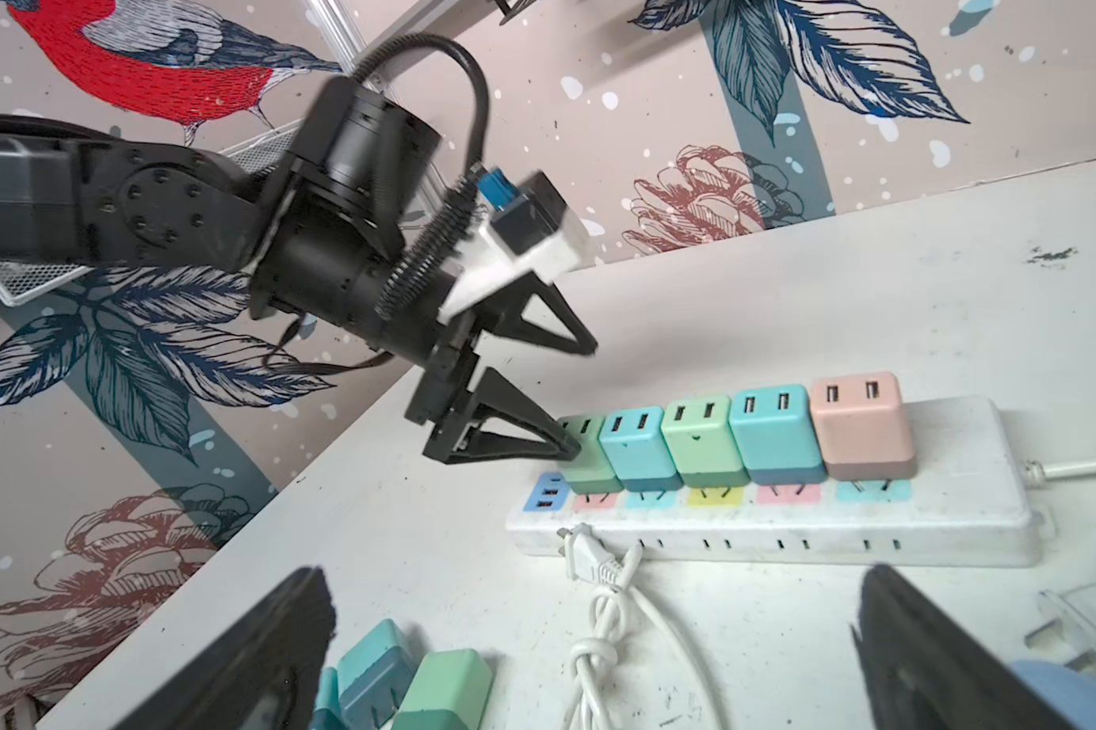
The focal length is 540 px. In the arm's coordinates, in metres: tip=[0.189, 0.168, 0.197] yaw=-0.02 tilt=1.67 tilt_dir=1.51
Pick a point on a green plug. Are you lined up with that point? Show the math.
Green plug: at (590, 458)
Where the gripper would land if lowered straight down: below the image
Gap right in the image ≈ -0.058 m
Gap up in the image ≈ 0.214 m
Image right, in the arm's axes = (cos(yaw), sin(yaw)) = (cos(-0.02), sin(-0.02)) = (1.000, -0.020)
Image up, in the arm's axes = (-sin(yaw), cos(yaw)) = (0.020, 1.000)
Move = gap right * image right + gap up * image up = -0.058 * (1.000, -0.020) + 0.214 * (0.020, 1.000) = (-0.054, 0.215) m
New position = tip + move = (0.189, 0.168) + (-0.054, 0.215) = (0.135, 0.383) m
Distance to move = sqrt((-0.054)^2 + 0.215^2) = 0.222 m
Lined up (within 0.02 m)? 0.222 >= 0.02, so no
